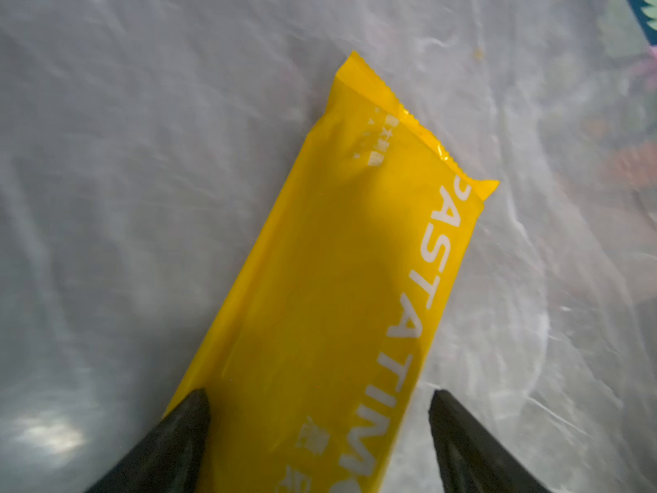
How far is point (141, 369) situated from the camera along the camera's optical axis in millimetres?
90

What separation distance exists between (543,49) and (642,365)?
9.50 inches

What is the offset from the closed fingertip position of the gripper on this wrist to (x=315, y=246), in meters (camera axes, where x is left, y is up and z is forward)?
(0.002, 0.052, 0.001)

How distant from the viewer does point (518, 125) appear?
7.16 inches

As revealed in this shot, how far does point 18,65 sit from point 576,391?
314 mm

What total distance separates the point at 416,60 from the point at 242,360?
16.1 cm

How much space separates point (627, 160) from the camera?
0.24 meters

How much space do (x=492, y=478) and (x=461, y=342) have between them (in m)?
0.09

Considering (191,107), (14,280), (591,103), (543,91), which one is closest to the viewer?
(14,280)

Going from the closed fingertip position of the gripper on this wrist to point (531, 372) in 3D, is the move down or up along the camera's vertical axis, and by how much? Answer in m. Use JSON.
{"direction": "down", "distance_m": 0.020}

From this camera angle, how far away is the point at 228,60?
10.9 centimetres

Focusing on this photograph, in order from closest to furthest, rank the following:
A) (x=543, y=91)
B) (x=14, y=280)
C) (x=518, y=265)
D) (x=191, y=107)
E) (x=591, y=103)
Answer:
(x=14, y=280)
(x=191, y=107)
(x=518, y=265)
(x=543, y=91)
(x=591, y=103)

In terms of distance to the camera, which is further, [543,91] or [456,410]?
[543,91]

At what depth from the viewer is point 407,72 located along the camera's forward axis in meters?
0.15

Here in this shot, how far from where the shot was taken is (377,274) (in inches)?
3.76

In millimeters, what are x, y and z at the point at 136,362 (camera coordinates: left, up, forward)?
(64, -36, 89)

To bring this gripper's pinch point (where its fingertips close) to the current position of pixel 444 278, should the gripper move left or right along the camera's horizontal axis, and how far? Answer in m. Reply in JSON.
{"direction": "right", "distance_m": 0.048}

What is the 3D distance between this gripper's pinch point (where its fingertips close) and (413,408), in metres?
0.06

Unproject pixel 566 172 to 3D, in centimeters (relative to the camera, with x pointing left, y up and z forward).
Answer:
(-17.0, 4.9, 20.0)

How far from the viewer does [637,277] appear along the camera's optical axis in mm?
229

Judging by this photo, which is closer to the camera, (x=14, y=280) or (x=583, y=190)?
(x=14, y=280)

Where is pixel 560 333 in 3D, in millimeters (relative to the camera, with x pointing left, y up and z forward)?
(-152, -54, 182)

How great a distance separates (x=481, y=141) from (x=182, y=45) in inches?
6.28

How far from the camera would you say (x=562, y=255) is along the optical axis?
0.19 m

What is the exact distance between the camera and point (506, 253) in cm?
16.8

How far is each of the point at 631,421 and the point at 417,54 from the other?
28.9 cm

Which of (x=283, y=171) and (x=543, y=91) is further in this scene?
(x=543, y=91)
